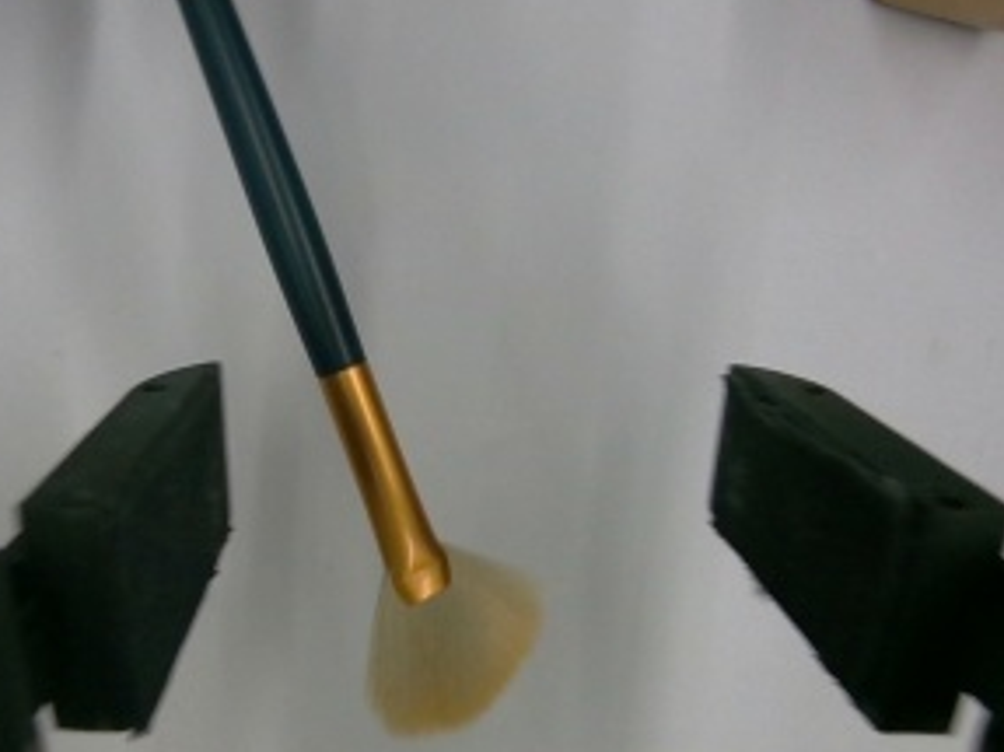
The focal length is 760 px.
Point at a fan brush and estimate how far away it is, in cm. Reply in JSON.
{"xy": [344, 362], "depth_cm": 10.1}
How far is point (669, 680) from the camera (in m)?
0.189
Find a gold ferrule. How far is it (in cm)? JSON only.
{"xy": [379, 484], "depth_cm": 10.3}
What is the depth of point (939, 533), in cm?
6.5
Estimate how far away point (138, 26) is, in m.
0.143
